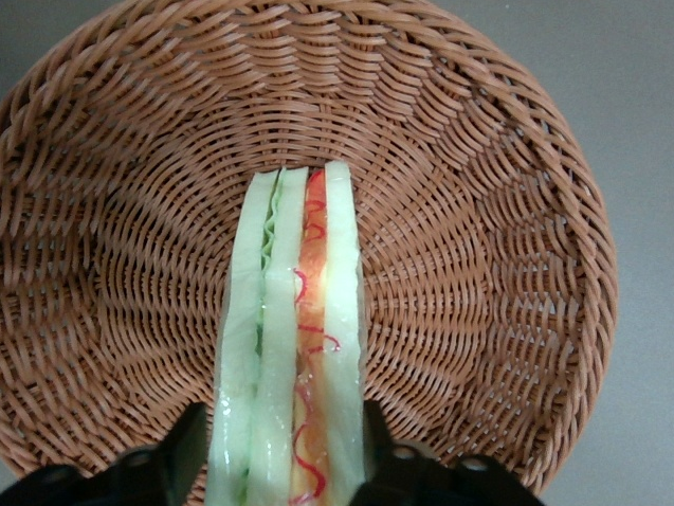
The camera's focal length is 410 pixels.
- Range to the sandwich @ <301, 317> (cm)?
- Close to 14.6 cm.
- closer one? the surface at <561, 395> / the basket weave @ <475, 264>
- That would be the surface at <561, 395>.
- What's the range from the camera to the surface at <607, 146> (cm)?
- The surface at <607, 146> sits about 22.2 cm away.
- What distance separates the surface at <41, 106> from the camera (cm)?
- Close to 16.2 cm.
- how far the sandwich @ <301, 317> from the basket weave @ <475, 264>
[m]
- About 0.116 m.
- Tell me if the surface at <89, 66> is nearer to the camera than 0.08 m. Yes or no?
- no
